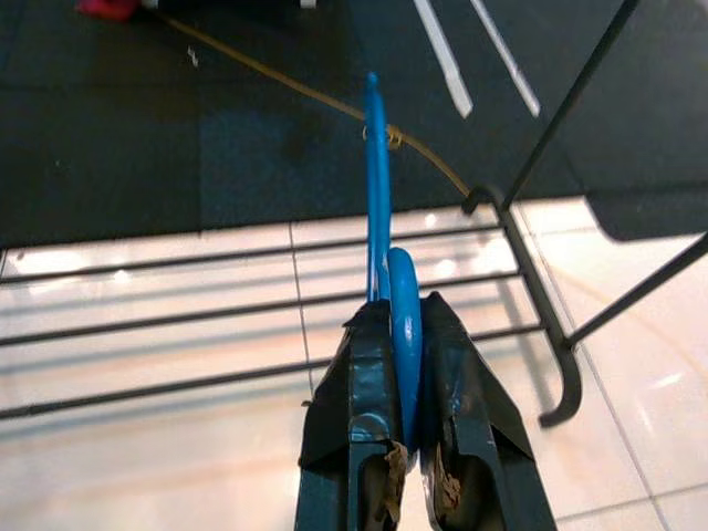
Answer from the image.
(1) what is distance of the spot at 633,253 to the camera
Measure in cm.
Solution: 102.1 centimetres
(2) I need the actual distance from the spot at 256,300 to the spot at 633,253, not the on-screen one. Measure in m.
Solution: 0.849 metres
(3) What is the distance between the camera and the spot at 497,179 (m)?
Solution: 1.064 metres
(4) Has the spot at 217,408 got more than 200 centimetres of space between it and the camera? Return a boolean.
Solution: False
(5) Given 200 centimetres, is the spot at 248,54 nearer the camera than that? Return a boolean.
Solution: True
